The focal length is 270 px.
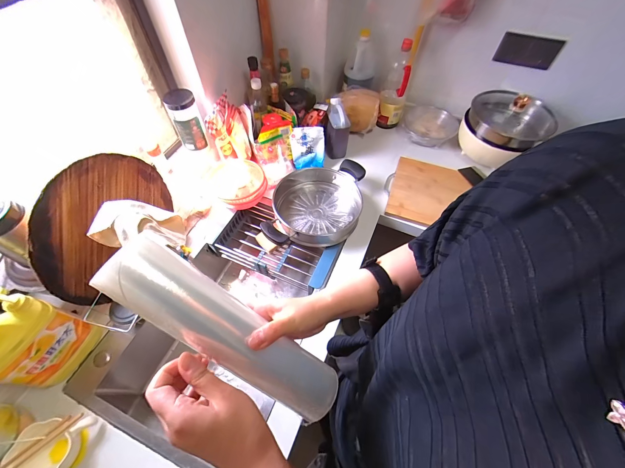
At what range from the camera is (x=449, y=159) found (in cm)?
103.5

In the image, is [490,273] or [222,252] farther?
[222,252]

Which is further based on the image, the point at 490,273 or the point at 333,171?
the point at 333,171

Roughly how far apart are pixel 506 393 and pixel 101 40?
3.219ft

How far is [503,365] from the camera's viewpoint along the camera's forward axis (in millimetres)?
189

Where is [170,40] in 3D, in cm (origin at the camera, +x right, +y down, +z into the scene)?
(-36.3, -49.8, 68.9)

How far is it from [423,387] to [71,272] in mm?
652

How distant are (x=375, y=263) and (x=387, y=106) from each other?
82.4 cm

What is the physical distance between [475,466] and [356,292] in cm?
21.2

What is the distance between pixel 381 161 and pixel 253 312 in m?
0.849

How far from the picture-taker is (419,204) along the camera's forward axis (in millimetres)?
859

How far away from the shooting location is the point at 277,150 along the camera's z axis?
0.905 meters

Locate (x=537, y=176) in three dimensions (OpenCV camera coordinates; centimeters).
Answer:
(16.9, -4.3, 20.2)

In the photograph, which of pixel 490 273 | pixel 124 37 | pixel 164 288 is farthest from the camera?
pixel 124 37

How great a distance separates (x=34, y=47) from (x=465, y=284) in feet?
3.226

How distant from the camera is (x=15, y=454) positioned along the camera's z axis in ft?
1.587

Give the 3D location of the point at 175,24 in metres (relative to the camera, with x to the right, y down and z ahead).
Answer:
(-0.330, -0.506, 0.648)

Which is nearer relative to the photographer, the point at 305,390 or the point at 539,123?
the point at 305,390

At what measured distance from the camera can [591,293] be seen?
0.528 ft

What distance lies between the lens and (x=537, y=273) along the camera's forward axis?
186mm

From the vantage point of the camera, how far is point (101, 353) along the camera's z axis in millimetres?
641

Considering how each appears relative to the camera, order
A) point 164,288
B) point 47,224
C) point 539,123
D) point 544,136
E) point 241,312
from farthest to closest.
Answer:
point 539,123, point 544,136, point 47,224, point 241,312, point 164,288

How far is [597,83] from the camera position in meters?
0.846
